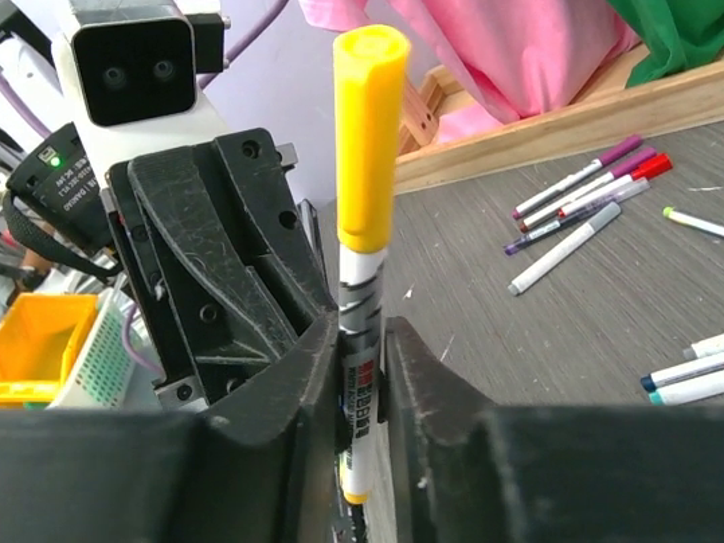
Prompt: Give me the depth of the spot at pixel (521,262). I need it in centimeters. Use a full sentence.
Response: From where the picture was taken, the spot at pixel (521,262) is about 50.4 centimeters away.

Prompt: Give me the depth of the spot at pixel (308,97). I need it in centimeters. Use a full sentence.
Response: Seen from the camera, the spot at pixel (308,97) lies at a depth of 81.9 centimeters.

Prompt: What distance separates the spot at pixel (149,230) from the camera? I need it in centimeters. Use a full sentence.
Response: The camera sees the spot at pixel (149,230) at a depth of 19.1 centimeters.

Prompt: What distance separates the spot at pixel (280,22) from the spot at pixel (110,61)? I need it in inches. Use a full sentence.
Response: A straight line from the spot at pixel (280,22) to the spot at pixel (110,61) would be 25.1 inches long.

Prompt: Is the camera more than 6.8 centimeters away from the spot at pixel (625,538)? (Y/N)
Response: N

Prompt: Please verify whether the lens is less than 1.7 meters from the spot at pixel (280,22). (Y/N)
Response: Y

